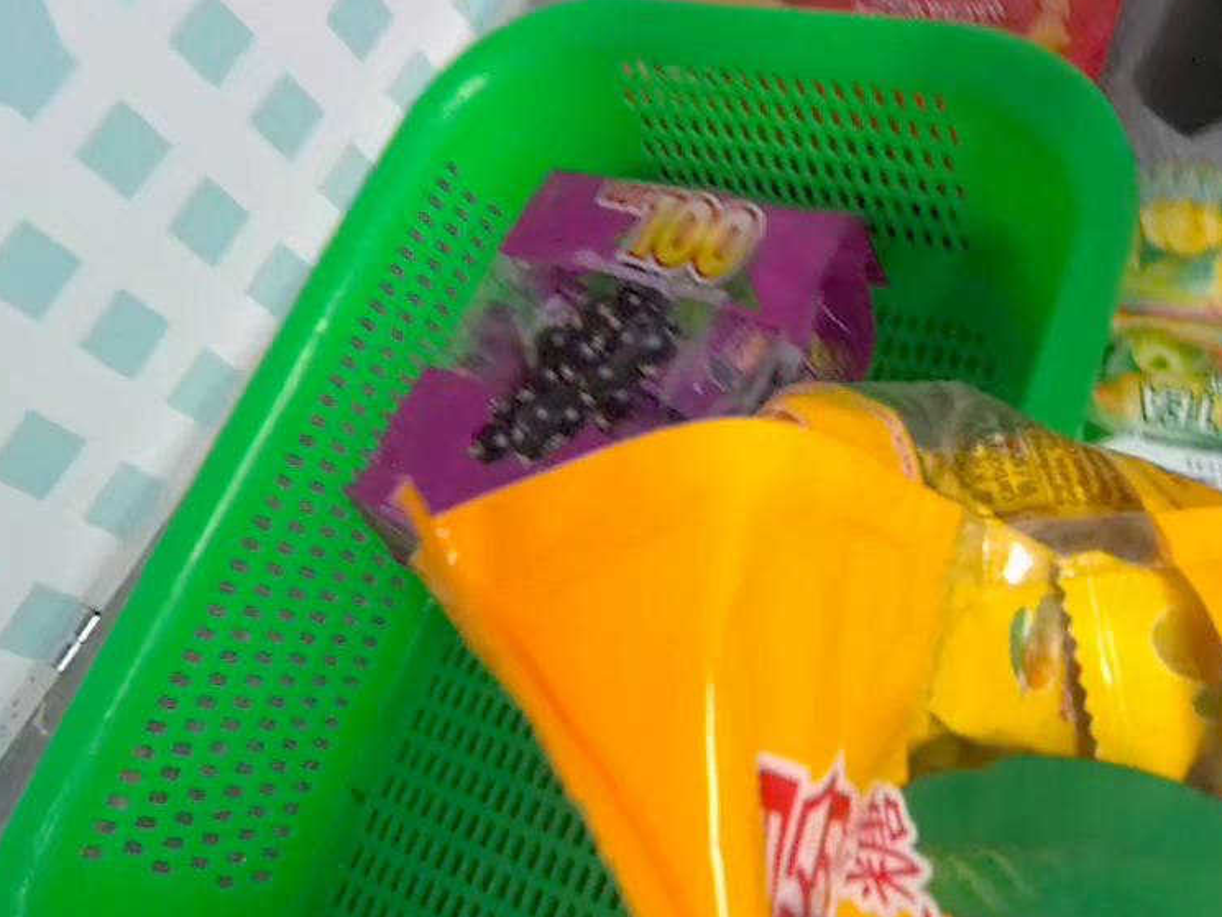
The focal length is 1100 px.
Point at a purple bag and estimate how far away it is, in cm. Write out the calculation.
Pixel: (664, 301)
Edge pixels: (409, 391), (856, 219)
Span in the image = √((856 - 409)² + (391 - 219)²) = 479 px
Actual span ≈ 16.8 cm
Distance from the camera = focal length × actual span / span in the image = 1100 × 16.8 / 479 = 38.6 cm
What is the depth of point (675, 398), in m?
0.367
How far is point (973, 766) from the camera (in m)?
0.110
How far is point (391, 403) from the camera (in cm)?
40.8
